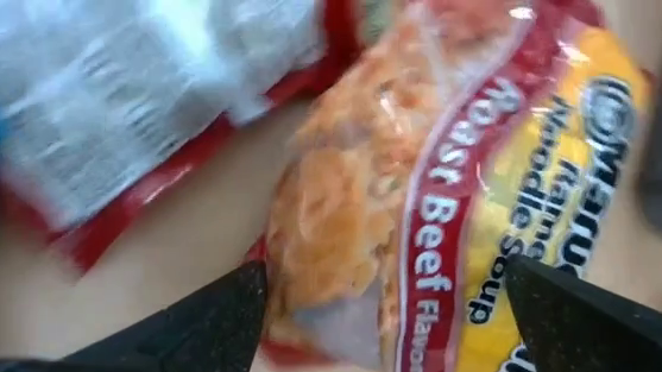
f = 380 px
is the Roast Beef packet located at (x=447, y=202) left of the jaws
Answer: no
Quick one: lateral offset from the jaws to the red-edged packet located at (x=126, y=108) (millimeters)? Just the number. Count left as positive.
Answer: +62
